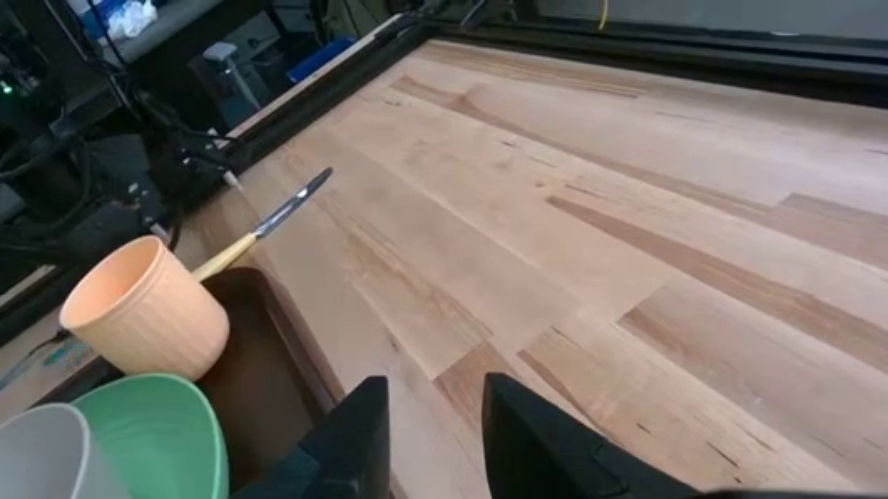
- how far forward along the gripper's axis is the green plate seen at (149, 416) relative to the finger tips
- 22 cm
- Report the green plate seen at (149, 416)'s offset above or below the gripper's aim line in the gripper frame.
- 15 cm down
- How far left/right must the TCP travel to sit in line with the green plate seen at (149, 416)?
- 17 cm to the left
